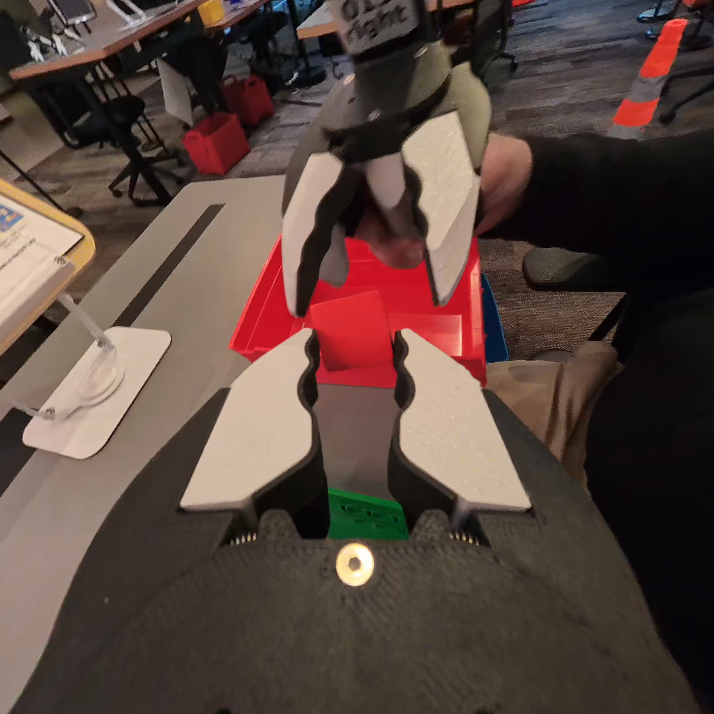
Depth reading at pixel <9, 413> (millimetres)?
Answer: 507 millimeters.
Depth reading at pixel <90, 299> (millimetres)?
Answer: 645 millimeters.
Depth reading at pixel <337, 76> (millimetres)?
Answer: 3369 millimeters.
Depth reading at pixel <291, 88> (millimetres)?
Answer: 3438 millimeters.
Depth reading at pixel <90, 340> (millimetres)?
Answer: 571 millimeters.
